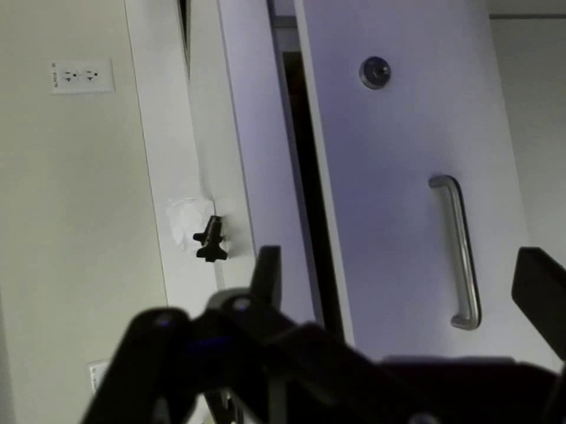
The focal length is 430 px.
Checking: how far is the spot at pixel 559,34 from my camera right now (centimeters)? 46.1 centimeters
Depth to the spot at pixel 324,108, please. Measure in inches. 12.1 inches
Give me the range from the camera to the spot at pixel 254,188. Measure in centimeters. 33.2 centimeters
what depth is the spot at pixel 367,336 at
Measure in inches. 11.6 inches
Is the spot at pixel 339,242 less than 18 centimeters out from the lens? No
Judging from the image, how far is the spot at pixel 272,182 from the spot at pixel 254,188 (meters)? 0.015 meters
